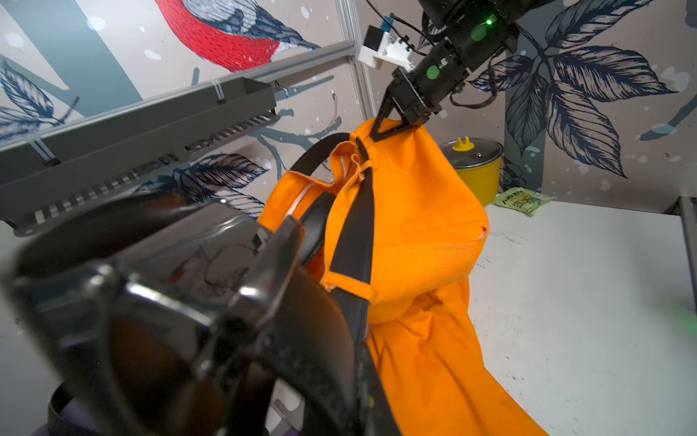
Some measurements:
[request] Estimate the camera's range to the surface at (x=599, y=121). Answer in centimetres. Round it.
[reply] 49 centimetres
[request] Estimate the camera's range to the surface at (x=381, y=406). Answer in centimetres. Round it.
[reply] 6 centimetres
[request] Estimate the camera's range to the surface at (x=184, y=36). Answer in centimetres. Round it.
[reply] 50 centimetres
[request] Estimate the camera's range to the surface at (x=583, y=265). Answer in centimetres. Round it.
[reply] 42 centimetres
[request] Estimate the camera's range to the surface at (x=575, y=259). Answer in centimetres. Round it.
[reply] 44 centimetres
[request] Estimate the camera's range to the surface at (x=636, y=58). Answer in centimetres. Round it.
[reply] 42 centimetres
